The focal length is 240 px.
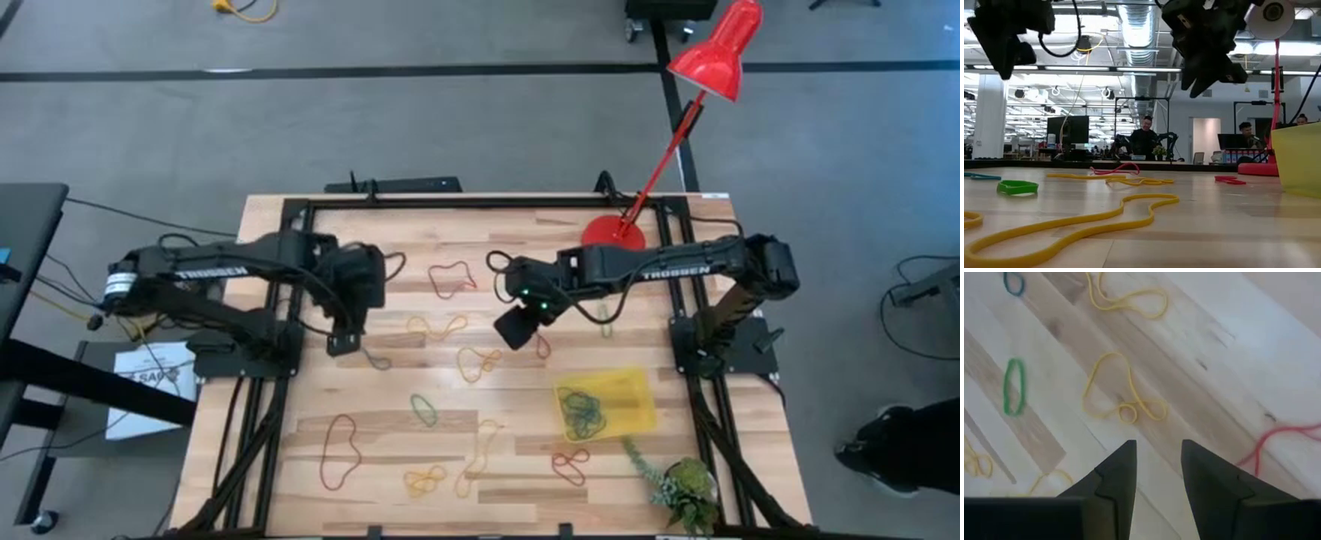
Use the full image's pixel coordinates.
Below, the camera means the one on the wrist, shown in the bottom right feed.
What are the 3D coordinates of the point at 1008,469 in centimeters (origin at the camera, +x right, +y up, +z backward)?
(-18.3, -8.7, -32.3)

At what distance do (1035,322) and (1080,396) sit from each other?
11.2 cm

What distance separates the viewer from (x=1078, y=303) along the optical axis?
10.88 inches

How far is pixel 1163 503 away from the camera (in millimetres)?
254

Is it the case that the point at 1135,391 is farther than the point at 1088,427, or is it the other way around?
the point at 1088,427

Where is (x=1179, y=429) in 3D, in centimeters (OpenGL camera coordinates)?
(3.7, -2.4, -24.6)

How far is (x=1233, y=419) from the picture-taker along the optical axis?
0.229 meters

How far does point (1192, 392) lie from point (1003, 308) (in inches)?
10.70

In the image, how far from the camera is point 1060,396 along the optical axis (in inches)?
11.41

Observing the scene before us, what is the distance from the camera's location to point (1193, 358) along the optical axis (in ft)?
0.781

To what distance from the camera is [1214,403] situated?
23.4cm

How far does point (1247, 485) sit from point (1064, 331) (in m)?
0.273

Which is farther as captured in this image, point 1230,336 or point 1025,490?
point 1025,490

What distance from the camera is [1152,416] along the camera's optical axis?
254 mm

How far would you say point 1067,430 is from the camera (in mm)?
289

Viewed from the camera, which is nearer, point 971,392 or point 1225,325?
point 1225,325

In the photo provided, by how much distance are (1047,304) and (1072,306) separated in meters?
0.036
